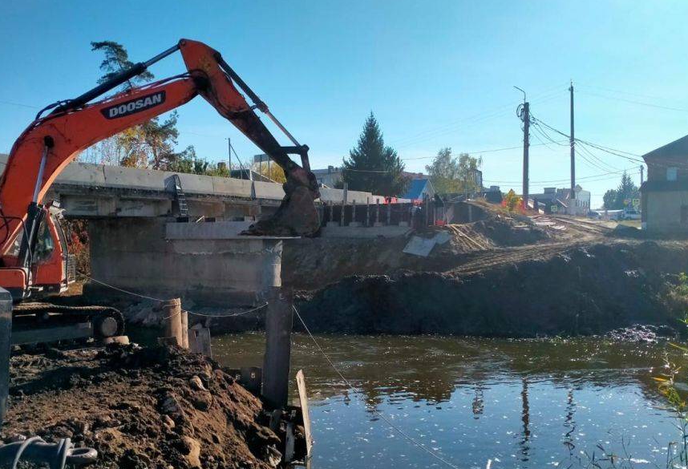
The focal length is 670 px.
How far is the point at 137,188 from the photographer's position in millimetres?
25202

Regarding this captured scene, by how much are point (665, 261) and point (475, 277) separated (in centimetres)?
683

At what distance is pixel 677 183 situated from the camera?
41.1 meters

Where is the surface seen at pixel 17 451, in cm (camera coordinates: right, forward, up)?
(-139, 281, -92)

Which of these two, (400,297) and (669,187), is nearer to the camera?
(400,297)

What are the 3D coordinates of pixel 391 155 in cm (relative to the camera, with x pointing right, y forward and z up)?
(396, 5560, 653)

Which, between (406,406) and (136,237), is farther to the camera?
(136,237)

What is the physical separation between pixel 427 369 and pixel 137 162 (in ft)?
117

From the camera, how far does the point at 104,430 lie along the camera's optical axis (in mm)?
6547

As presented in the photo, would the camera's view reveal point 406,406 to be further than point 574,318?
No

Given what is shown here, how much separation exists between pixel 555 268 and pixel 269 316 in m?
16.7

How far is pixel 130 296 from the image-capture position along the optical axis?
1145 inches

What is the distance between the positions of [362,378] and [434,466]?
5.76 meters

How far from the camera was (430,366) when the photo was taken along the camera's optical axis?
1622 cm

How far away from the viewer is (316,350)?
1865 centimetres

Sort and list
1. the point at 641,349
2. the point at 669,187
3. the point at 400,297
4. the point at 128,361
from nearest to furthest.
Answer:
the point at 128,361
the point at 641,349
the point at 400,297
the point at 669,187

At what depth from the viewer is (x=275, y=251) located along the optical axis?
23.8 meters

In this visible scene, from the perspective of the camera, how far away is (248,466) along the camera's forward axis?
7.32 metres

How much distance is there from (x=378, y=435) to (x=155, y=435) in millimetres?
4262

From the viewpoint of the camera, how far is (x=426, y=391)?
1339 cm

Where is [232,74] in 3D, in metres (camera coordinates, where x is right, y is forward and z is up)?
(-1.91, 11.38, 2.73)

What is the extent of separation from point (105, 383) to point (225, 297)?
711 inches

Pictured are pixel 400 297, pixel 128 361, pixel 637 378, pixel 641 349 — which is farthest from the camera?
pixel 400 297
